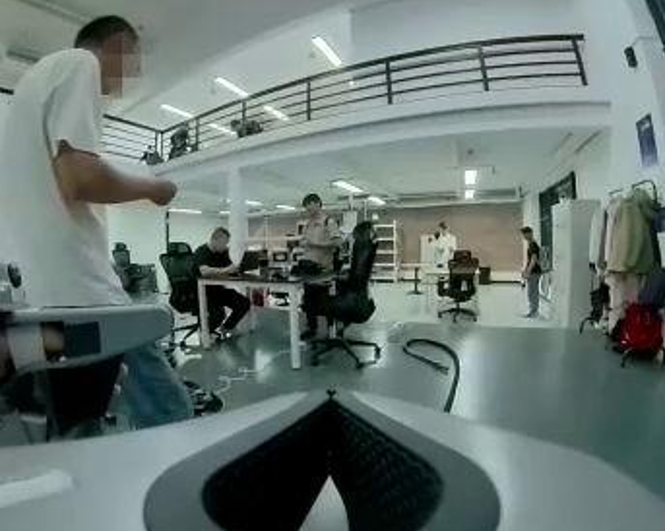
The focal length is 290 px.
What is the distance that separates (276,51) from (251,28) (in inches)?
58.90

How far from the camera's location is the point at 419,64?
3275 millimetres

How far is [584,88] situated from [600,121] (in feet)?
1.330

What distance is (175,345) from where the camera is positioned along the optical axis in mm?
2620

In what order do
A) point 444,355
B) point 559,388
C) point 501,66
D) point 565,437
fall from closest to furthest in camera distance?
1. point 565,437
2. point 559,388
3. point 444,355
4. point 501,66

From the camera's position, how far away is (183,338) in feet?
9.417

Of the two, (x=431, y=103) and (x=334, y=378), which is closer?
(x=334, y=378)

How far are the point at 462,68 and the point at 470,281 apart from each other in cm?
312.1

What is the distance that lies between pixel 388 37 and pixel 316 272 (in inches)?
141.75

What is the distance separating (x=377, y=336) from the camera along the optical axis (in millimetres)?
3109

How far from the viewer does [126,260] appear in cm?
548.1

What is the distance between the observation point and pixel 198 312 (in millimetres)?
2985

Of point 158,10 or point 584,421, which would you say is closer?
point 584,421

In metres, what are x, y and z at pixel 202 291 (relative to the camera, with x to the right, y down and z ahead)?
(-1.267, 0.262, 2.730)

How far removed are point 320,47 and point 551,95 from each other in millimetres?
4934

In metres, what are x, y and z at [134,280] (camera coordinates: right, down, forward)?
(-4.092, 0.334, 5.431)

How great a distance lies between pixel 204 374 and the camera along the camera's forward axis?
214.1cm

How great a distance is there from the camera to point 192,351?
2.648m

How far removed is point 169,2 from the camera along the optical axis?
12.344ft

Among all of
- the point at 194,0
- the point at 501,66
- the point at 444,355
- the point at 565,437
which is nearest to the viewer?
the point at 565,437

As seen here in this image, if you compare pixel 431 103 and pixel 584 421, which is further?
pixel 431 103

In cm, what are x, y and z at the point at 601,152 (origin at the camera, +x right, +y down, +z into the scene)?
(327.0, -134.1, 263.1)

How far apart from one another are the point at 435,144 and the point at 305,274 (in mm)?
2497
